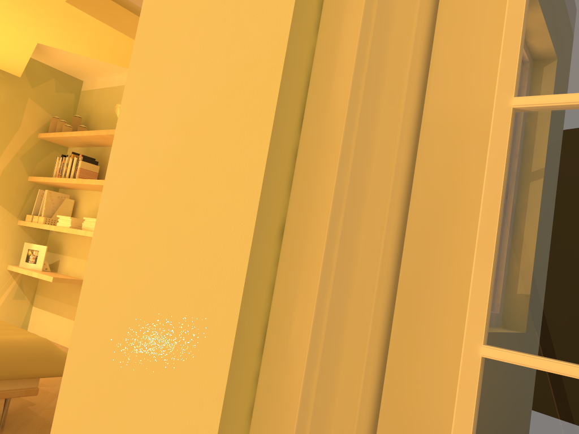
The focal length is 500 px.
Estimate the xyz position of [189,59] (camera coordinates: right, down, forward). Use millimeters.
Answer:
(-154, -243, 770)

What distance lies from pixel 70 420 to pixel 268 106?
0.56 meters

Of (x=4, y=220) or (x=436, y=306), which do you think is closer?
(x=436, y=306)

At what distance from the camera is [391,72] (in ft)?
2.39

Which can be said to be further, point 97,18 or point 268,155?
point 97,18

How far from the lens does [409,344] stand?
680 mm

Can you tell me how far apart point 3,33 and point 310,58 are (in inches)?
133

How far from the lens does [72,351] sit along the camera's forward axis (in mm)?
801

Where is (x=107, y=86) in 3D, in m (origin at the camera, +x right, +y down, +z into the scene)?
(-1.66, -1.19, 4.57)

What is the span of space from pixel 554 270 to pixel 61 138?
449 centimetres

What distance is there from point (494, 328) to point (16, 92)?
4.71 meters

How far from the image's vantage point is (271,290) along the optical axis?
2.19 ft

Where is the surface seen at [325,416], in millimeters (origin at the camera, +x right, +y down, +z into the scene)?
(47, 262, 658)

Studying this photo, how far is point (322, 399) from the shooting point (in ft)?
2.13

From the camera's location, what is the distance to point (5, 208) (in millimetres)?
4343

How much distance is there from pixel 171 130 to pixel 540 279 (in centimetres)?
55

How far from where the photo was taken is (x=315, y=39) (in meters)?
0.71

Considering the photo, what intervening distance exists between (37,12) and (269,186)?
290cm

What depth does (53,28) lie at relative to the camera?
309cm

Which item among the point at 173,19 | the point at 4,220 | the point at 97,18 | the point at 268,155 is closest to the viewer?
the point at 268,155

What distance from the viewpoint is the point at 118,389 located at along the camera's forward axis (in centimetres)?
72

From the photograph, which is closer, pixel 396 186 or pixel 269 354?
pixel 269 354

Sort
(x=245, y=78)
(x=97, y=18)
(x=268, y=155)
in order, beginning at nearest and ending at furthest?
(x=268, y=155) < (x=245, y=78) < (x=97, y=18)
